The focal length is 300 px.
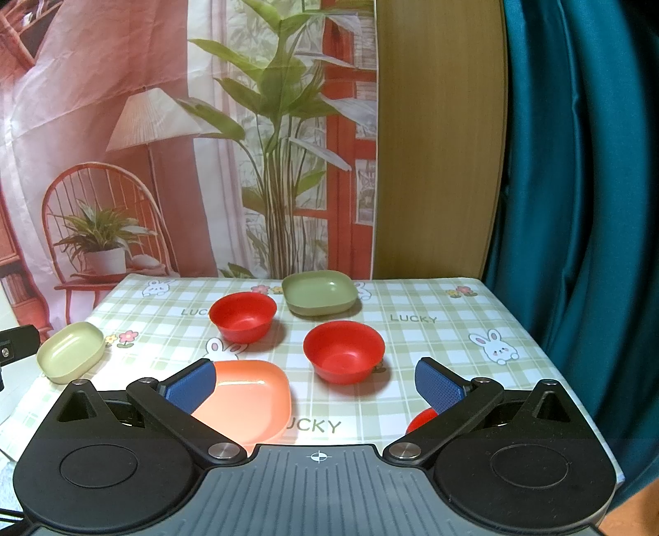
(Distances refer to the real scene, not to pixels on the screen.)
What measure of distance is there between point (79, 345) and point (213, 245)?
1.342 ft

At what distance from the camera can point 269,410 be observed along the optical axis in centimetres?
39.7

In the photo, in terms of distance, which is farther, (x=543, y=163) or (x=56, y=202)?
(x=56, y=202)

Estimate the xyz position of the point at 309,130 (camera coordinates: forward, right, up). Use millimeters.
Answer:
(601, -10, 334)

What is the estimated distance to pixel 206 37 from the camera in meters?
0.47

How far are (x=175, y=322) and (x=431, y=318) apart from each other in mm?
510

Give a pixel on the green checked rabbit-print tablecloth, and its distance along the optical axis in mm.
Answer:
(433, 342), 512 mm

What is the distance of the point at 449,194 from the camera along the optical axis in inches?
26.55

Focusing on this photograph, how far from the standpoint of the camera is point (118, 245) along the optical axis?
0.72 meters

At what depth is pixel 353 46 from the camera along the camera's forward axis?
1.648 feet

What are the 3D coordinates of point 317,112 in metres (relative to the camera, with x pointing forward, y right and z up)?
(0.580, 0.007, 0.370)

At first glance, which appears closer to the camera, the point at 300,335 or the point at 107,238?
the point at 300,335

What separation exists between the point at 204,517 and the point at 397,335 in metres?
0.53

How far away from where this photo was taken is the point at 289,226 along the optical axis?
718mm

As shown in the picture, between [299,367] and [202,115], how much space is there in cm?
55.3

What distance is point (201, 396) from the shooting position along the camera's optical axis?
10.9 cm

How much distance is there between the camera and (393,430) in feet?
1.18
